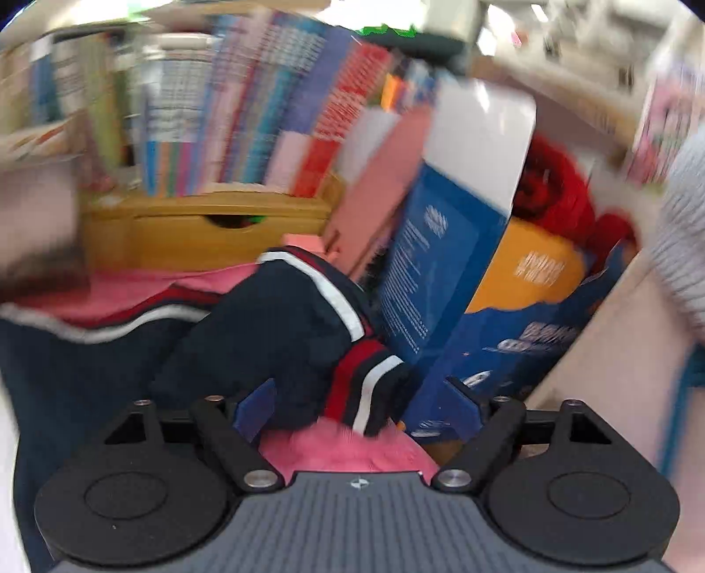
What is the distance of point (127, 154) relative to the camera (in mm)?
239

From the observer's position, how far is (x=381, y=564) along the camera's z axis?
33 mm

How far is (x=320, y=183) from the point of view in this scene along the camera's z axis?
1.097 feet

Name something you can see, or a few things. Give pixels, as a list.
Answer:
- wooden box (202, 229)

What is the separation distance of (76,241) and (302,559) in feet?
1.047

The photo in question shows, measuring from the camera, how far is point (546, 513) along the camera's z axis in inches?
1.47

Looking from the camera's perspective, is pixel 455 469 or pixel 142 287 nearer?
pixel 455 469

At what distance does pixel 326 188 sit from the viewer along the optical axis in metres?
0.337

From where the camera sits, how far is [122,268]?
271 mm

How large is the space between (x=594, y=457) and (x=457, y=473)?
0.107 feet

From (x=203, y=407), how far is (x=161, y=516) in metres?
0.045

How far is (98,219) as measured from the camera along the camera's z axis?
230 mm

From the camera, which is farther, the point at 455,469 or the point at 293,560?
the point at 455,469

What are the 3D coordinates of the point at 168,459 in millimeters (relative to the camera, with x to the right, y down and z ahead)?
(-38, 35, 53)

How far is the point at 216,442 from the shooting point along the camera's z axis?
0.209 feet

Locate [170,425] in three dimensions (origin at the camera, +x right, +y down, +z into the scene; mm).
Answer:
(-49, 36, 72)

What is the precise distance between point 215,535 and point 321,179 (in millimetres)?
337
